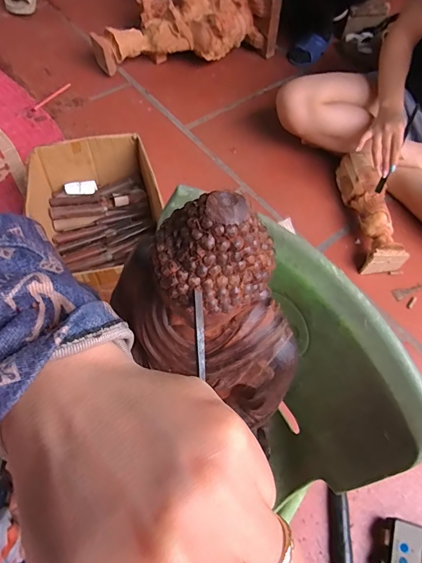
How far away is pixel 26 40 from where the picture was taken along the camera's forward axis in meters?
1.158

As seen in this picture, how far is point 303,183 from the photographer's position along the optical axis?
0.993 metres

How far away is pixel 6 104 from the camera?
101.7 centimetres

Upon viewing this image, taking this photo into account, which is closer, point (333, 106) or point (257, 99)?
point (333, 106)

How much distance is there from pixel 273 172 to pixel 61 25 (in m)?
0.822

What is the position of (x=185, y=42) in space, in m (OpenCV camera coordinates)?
(-0.070, -0.673, 1.085)

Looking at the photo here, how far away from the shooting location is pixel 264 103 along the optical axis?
1.098 m

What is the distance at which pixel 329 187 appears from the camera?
0.988 m

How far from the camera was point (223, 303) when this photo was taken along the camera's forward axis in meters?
0.156

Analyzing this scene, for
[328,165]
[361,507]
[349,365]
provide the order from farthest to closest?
[328,165], [361,507], [349,365]

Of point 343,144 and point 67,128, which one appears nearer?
point 343,144

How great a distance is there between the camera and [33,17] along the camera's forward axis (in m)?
1.217

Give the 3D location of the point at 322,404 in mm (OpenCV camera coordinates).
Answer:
(99, 110, 343)

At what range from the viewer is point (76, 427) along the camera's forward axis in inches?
4.59

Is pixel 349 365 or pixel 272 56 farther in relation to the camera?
pixel 272 56

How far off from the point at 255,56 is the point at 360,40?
323 millimetres

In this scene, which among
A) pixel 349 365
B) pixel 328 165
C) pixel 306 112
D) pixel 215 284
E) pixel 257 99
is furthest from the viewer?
pixel 257 99

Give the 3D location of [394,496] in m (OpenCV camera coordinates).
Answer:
(0.304, 0.357, 0.639)

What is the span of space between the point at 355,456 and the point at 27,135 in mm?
1028

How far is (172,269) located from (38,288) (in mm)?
50

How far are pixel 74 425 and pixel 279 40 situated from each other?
1363mm

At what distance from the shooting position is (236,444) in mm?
108

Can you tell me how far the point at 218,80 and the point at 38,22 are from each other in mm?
605
